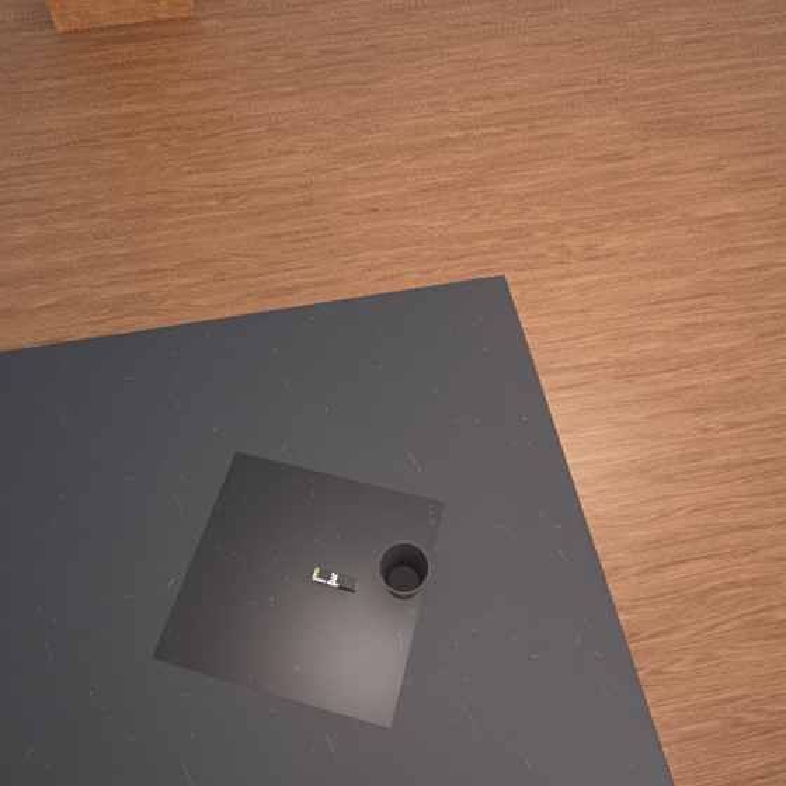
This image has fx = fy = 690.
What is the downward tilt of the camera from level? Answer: About 61°.
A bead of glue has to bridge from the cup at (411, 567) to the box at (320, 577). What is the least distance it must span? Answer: About 3.9 cm.
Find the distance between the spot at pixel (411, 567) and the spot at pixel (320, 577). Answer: About 13.1 cm.
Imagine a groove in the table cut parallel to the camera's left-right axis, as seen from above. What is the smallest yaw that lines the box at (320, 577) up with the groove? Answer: About 16°.
